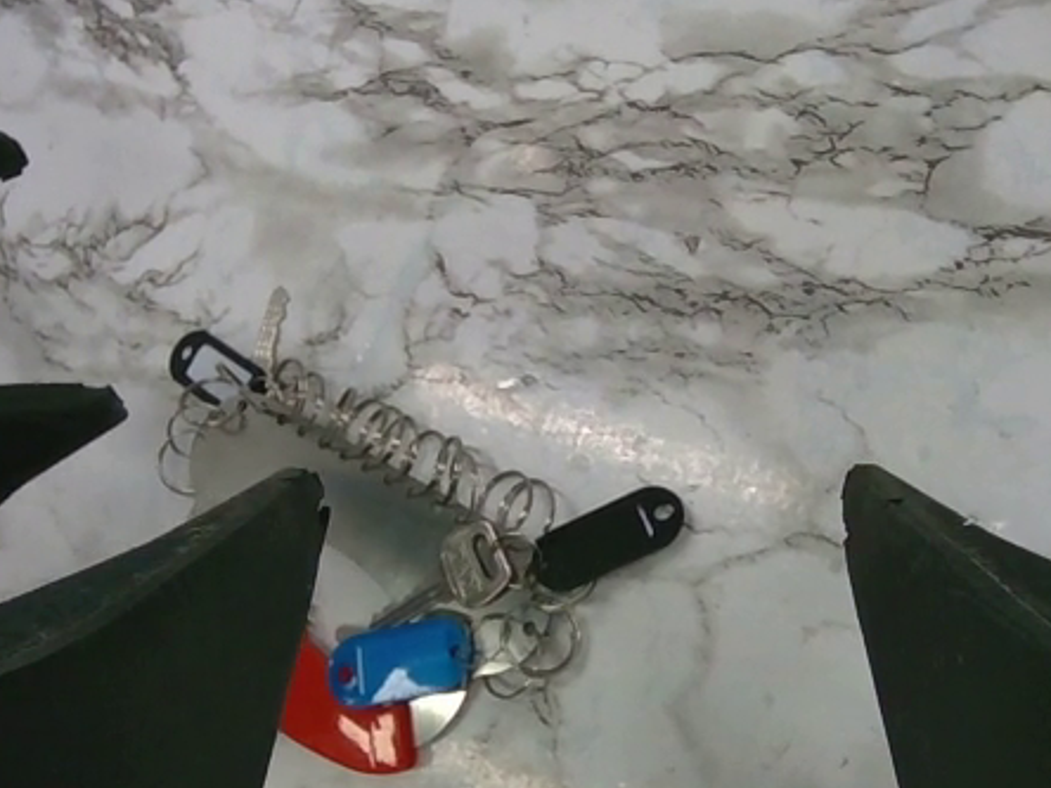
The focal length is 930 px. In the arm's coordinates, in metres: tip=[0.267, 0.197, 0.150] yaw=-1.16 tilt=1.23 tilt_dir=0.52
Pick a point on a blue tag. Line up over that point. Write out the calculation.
Blue tag: at (398, 663)
Going straight down, the gripper lands at: (729, 586)
Offset right in the picture ≈ -0.100 m
Offset up in the picture ≈ -0.021 m
Picture right, in the arm's axes = (cos(yaw), sin(yaw)) = (cos(-1.16), sin(-1.16)) = (0.399, -0.917)
Picture up, in the arm's axes = (-sin(yaw), cos(yaw)) = (0.917, 0.399)
Move = offset right × picture right + offset up × picture up = -0.100 × (0.399, -0.917) + (-0.021) × (0.917, 0.399) = (-0.059, 0.083) m
New position = tip + move = (0.267, 0.197) + (-0.059, 0.083) = (0.208, 0.280) m
Length of the move = √((-0.059)² + 0.083²) = 0.102 m
Lined up to begin with (within 0.02 m)? 0.102 ≥ 0.02, so no
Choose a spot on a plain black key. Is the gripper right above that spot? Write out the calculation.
Plain black key: at (609, 535)
Going straight down, the gripper lands at: (729, 586)
Offset right in the picture ≈ -0.034 m
Offset up in the picture ≈ 0.016 m
Picture right, in the arm's axes = (cos(yaw), sin(yaw)) = (cos(-1.16), sin(-1.16)) = (0.399, -0.917)
Picture up, in the arm's axes = (-sin(yaw), cos(yaw)) = (0.917, 0.399)
Move = offset right × picture right + offset up × picture up = -0.034 × (0.399, -0.917) + 0.016 × (0.917, 0.399) = (0.001, 0.038) m
New position = tip + move = (0.267, 0.197) + (0.001, 0.038) = (0.268, 0.235) m
Length of the move = √(0.001² + 0.038²) = 0.038 m
Lined up (within 0.02 m)? 0.038 ≥ 0.02, so no
